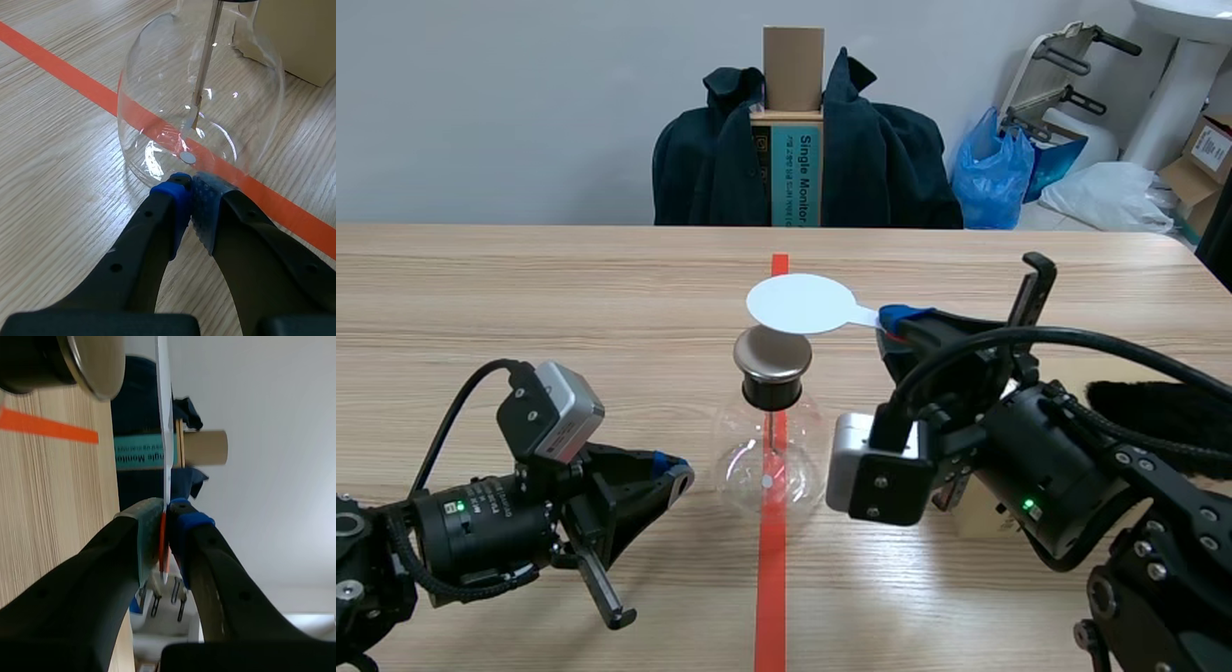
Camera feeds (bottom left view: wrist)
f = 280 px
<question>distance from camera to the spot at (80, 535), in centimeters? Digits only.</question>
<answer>37.7</answer>
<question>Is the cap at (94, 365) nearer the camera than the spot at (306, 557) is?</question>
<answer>yes</answer>
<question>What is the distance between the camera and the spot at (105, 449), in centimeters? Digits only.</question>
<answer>46.0</answer>
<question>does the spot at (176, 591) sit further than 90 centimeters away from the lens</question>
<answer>yes</answer>
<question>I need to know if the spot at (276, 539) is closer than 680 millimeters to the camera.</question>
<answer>no</answer>
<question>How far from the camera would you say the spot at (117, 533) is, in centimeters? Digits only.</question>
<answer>9.3</answer>
